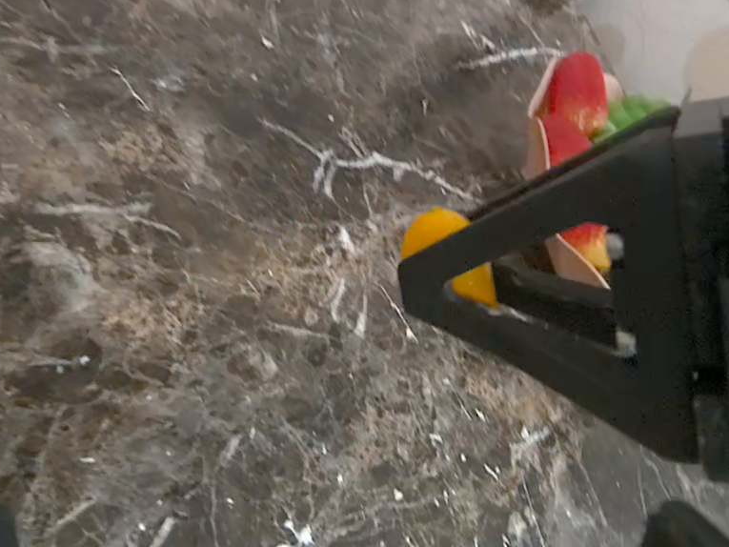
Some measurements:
Along the viewing direction, how far away is the spot at (663, 315)? Tell me briefly.
Answer: Somewhere near 143 mm.
Is the spot at (407, 135) at a shallower depth than the spot at (24, 114)?
Answer: No
Which sits closer to the camera, the spot at (513, 212) or the spot at (165, 143), in this frame? Answer in a sentence.
Answer: The spot at (513, 212) sits closer.
What's the camera depth reading for the spot at (115, 520)? Tell me briefly.
Answer: Maybe 229 mm.
Along the viewing direction, how far away is the spot at (622, 539)? Answer in a sentence.
Answer: It's roughly 417 mm from the lens.
need distance the spot at (115, 520) to the spot at (663, 315)
Answer in a sentence.
Answer: That's roughly 185 mm.
